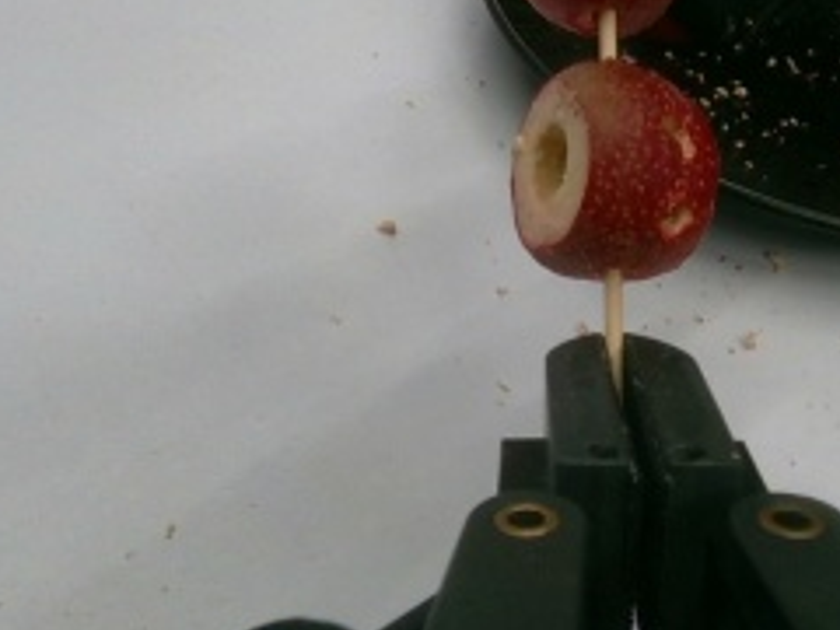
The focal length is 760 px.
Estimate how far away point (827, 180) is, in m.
0.193
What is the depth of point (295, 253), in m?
0.176
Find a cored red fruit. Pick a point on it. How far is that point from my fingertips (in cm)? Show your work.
Where the fingertips would meet: pixel (601, 407), depth ≈ 11.4 cm
Cored red fruit: pixel (614, 183), depth ≈ 9.0 cm
Forward = object depth - fingertip depth = 9.0 - 11.4 = -2.4 cm
Right of the fingertips ≈ 0.0 cm
Down from the fingertips ≈ -2.8 cm
Straight-line distance = √(forward² + right² + down²) = √((-2.4)² + 0.0² + (-2.8)²) = 3.7 cm
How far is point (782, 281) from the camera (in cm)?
19.2
